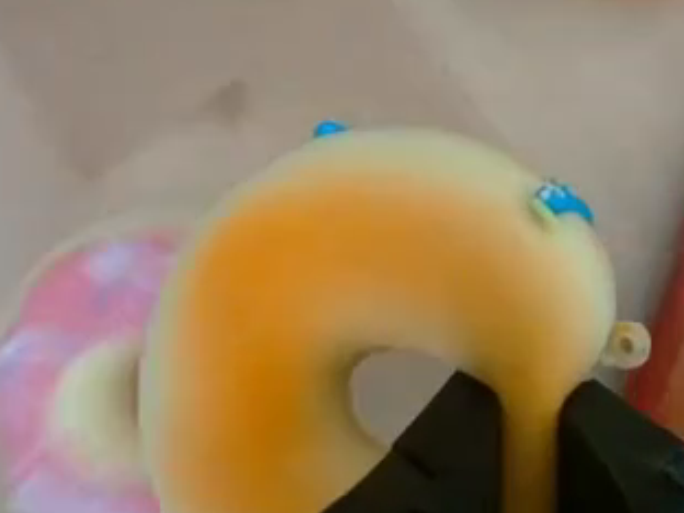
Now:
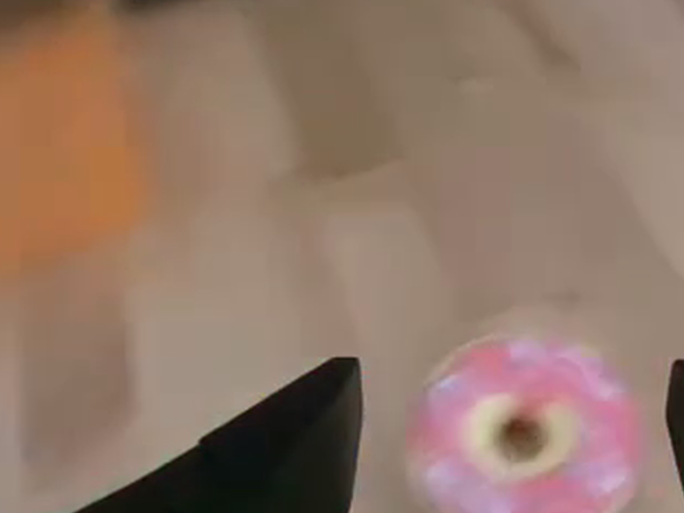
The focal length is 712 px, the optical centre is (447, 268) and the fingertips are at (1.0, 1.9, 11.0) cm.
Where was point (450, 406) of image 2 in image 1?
[24, 385]
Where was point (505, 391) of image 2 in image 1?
[101, 339]
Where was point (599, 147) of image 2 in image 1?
out of view
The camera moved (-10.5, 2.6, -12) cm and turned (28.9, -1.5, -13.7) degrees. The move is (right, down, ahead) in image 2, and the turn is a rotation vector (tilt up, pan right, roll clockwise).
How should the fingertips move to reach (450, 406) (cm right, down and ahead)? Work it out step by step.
Match in image 1: (24, 385)
Lens distortion: small
Corrected for the turn = (24, 385) rotated by (-28.9, 1.5, 13.7) degrees = (-99, 680)
Disparity in x = -99 - 450 = -549 px
Pixels from centre = -99 - 447 = -546 px
Depth = (focal length · move right - pixels from centre · move ahead) / disparity = (712 · (-10.5) - (-546) · (-12)) / (-549) = (-7476 - 6552) / (-549) = -14028 / (-549) = 25.6 cm
Right of the camera = (x - centre x) · depth / focal length = (450 - 447) · 25.6 / 712 = 0.1 cm
Down from the camera = (y - centre y) · depth / focal length = (406 - 268) · 25.6 / 712 = 5.0 cm
Offset = (right, down, depth) - fingertips = (0.1, 5.0, 25.6) - (1.0, 1.9, 11.0) = (-0.9, 3.1, 14.6) cm
Between the fingers? no
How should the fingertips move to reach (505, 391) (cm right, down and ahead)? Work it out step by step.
Match in image 1: (101, 339)
Lens distortion: small
Corrected for the turn = (101, 339) rotated by (-28.9, 1.5, 13.7) degrees = (13, 644)
Disparity in x = 13 - 505 = -492 px
Pixels from centre = 13 - 447 = -434 px
Depth = (focal length · move right - pixels from centre · move ahead) / disparity = (712 · (-10.5) - (-434) · (-12)) / (-492) = (-7476 - 5208) / (-492) = -12684 / (-492) = 25.8 cm
Right of the camera = (x - centre x) · depth / focal length = (505 - 447) · 25.8 / 712 = 2.1 cm
Down from the camera = (y - centre y) · depth / focal length = (391 - 268) · 25.8 / 712 = 4.5 cm
Offset = (right, down, depth) - fingertips = (2.1, 4.5, 25.8) - (1.0, 1.9, 11.0) = (1.1, 2.6, 14.8) cm
Between the fingers? no
